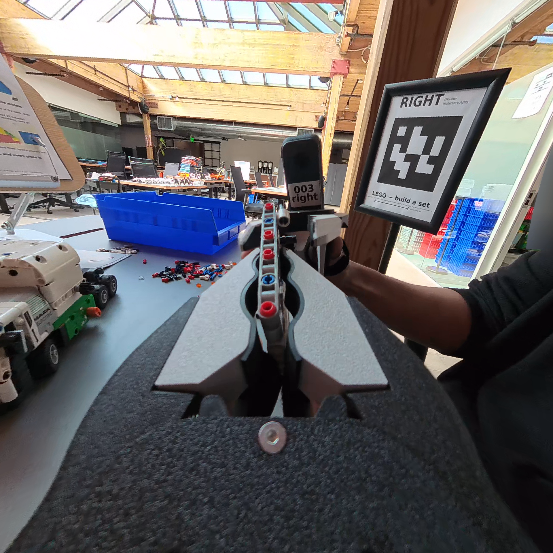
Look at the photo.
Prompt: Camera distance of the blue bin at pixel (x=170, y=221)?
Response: ~50.5 centimeters

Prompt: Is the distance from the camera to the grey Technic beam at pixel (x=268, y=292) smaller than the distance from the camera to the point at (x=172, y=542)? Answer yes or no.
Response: no

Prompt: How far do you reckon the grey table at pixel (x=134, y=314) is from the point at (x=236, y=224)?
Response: ~36.9 centimeters

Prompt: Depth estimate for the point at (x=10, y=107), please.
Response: ~43.5 centimeters

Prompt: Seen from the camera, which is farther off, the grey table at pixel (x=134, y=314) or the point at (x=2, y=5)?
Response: the point at (x=2, y=5)

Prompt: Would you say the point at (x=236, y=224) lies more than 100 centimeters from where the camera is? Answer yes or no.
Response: no

